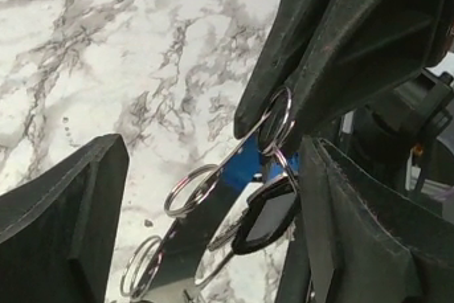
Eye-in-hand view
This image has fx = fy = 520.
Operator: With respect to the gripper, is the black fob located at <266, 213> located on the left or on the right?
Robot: Right
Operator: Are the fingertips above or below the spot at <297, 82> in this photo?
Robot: Below
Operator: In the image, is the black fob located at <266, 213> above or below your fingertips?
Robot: Below
